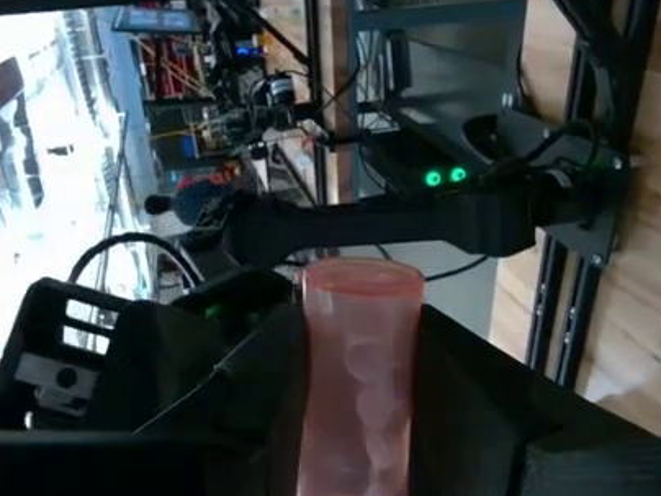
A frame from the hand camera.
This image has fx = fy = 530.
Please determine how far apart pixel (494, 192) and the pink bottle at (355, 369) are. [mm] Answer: Going straight from pixel (494, 192) to the pink bottle at (355, 369) covers 461 mm.
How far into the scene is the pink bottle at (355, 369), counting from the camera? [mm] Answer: The z-distance from the camera to the pink bottle at (355, 369) is 94 mm.
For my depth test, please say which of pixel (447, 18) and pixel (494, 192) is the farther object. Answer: Out of pixel (447, 18) and pixel (494, 192), the one further from the camera is pixel (447, 18).
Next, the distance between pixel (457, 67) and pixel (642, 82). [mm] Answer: The real-world distance between pixel (457, 67) and pixel (642, 82) is approximately 1933 mm.
